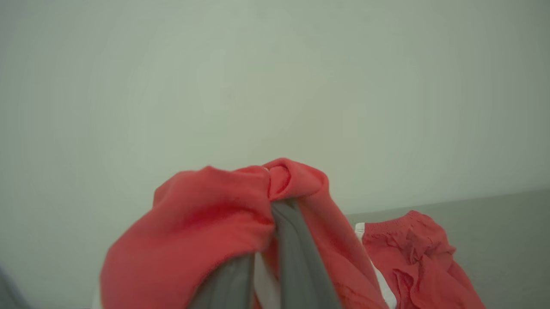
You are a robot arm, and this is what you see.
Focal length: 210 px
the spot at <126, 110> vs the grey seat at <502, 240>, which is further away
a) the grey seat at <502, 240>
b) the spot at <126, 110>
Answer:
b) the spot at <126, 110>
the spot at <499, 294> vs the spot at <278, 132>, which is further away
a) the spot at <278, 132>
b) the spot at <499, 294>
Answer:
a) the spot at <278, 132>
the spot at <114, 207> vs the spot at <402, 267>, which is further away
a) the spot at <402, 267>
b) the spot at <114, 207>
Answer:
b) the spot at <114, 207>
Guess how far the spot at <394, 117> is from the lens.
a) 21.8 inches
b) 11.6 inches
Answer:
a) 21.8 inches
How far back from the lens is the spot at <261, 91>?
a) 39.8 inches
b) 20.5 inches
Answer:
b) 20.5 inches
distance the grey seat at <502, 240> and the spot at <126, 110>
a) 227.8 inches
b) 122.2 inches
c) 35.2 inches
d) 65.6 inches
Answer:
c) 35.2 inches
